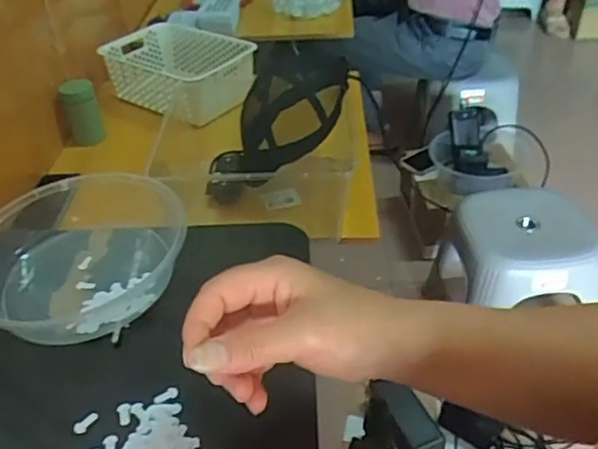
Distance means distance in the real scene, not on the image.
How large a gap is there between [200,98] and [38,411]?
2.896ft

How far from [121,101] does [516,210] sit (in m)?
0.93

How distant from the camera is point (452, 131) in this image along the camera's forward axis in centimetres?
156.2

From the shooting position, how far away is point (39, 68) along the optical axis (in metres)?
1.24

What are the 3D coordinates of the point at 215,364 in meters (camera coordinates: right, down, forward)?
(-0.045, 0.075, 0.317)

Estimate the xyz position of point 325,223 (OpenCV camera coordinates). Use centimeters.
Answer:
(4.5, -0.2, 102.7)

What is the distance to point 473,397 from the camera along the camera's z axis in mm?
391

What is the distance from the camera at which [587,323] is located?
41.2 cm

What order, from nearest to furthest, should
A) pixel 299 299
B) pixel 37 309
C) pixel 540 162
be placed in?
pixel 299 299, pixel 37 309, pixel 540 162

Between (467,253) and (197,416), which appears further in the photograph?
(467,253)

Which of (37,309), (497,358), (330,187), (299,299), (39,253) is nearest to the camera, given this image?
(299,299)

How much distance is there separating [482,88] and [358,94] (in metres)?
0.83

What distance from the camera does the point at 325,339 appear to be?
0.32m

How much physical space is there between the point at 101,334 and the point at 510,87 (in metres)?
1.65

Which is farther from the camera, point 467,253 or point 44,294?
point 467,253

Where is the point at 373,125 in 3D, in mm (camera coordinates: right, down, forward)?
(224, -302, 1831)

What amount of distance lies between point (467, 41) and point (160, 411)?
1479mm

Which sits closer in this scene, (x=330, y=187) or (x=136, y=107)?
(x=330, y=187)

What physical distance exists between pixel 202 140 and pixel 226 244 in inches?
25.78

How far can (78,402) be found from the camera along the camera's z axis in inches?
16.23

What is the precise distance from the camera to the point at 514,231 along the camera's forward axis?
48.90 inches

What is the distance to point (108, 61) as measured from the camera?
1.40 metres

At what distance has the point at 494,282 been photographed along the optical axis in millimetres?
1176
